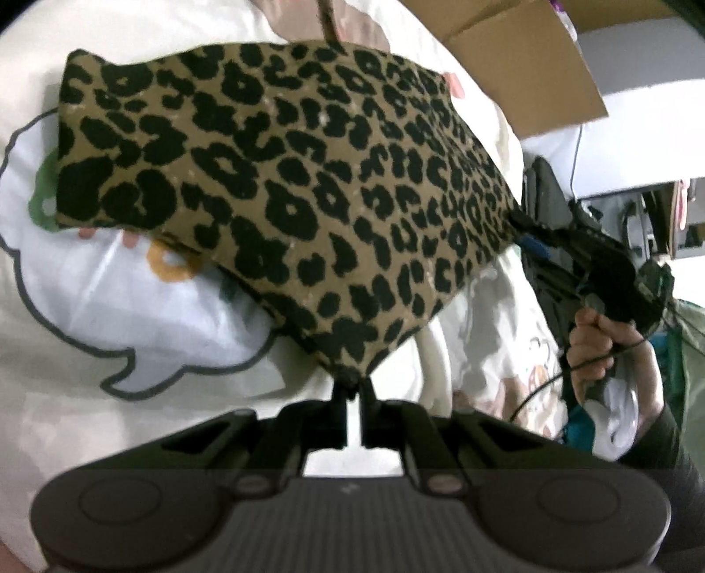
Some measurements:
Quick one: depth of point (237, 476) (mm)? 60mm
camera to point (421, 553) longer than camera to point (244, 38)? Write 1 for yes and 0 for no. 0
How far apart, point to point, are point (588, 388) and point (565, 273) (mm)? 118mm
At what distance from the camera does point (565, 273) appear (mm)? 281mm
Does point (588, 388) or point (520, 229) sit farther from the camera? point (520, 229)
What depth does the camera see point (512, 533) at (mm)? 41mm
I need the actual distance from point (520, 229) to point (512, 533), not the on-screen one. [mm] 321mm
